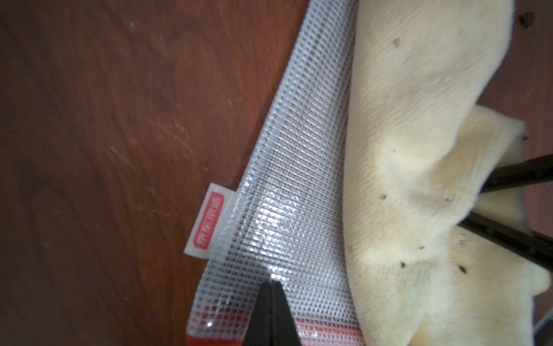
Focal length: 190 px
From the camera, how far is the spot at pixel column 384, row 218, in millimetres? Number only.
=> 95
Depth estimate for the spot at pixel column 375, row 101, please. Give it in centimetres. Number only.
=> 8.7
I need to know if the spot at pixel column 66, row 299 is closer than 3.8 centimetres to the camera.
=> no
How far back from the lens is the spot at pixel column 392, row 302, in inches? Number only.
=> 4.2
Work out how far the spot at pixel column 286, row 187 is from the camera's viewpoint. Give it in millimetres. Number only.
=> 99
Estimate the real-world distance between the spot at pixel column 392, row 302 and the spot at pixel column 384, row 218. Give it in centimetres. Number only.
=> 4.9
